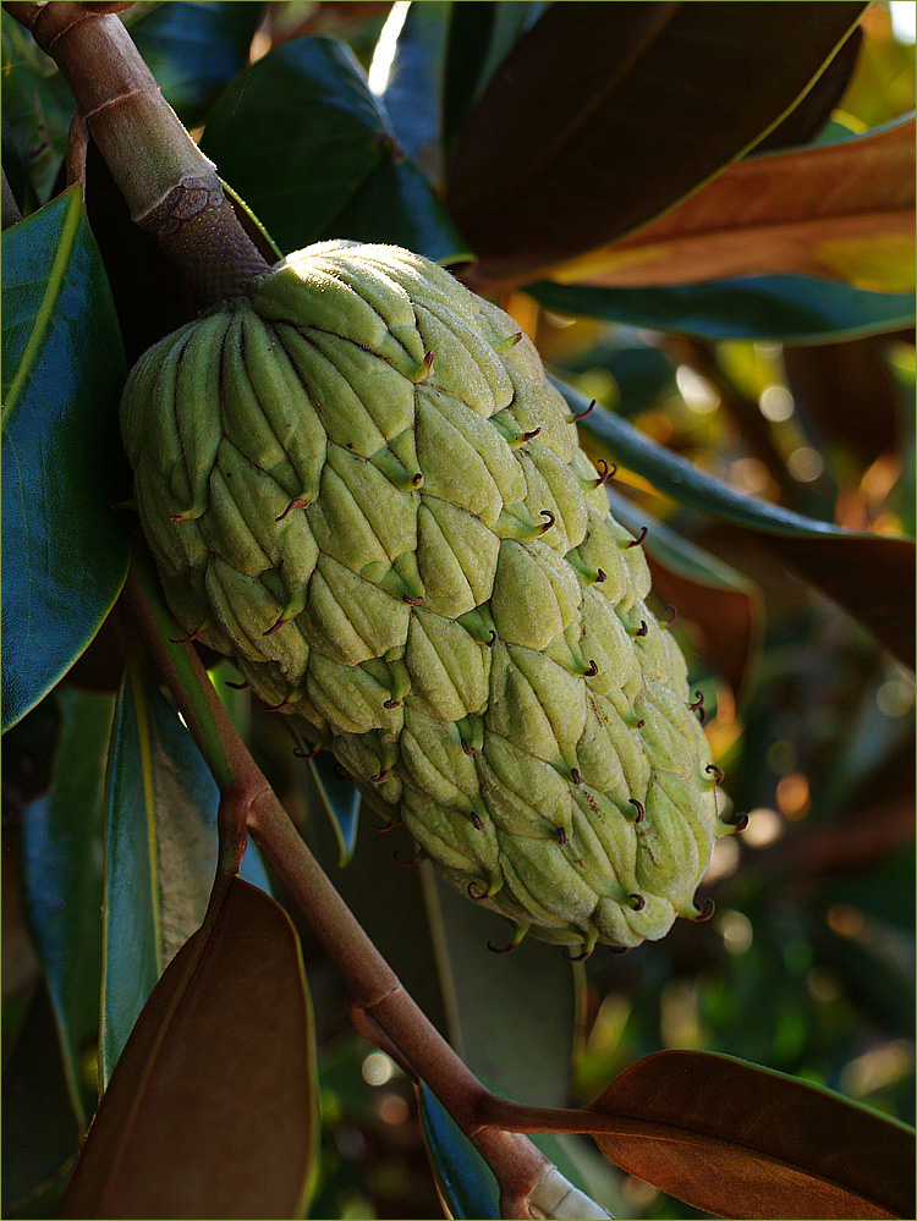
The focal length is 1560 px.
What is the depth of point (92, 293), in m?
0.194
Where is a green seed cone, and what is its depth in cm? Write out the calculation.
Pixel: (429, 584)
Edges: (229, 301), (669, 927)
Apparent size = √((669 − 229)² + (927 − 301)²) = 765 px
Actual size ≈ 9.3 cm
Distance from the camera = focal length × actual size / apparent size = 1560 × 9.3 / 765 = 19.0 cm
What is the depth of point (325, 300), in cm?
18.8
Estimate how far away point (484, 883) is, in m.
0.200
